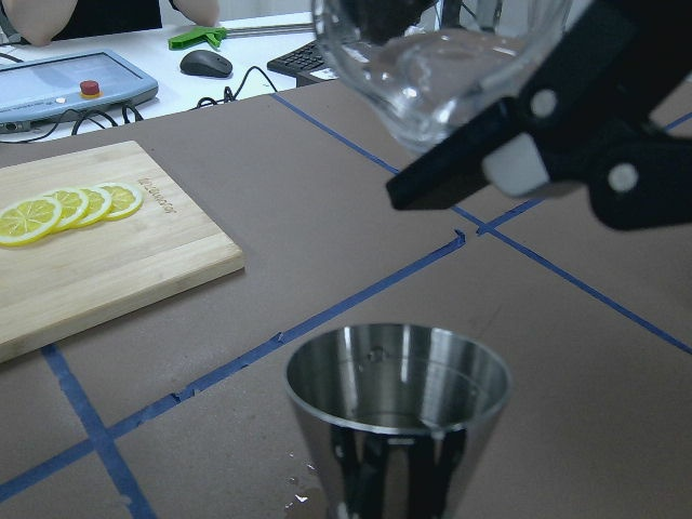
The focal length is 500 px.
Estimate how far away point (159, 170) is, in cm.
51.6
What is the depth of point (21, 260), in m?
0.391
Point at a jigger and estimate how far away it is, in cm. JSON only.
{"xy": [400, 402], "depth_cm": 12.0}
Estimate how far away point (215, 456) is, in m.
0.302
